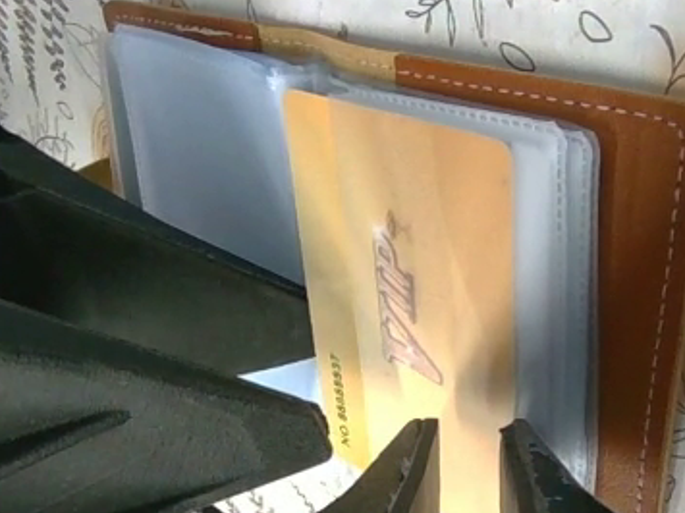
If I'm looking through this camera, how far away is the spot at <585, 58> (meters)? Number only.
0.124

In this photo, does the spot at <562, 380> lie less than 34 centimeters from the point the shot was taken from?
Yep

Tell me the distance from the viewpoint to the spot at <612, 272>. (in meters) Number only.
0.148

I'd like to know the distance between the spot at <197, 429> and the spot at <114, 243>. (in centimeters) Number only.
4.6

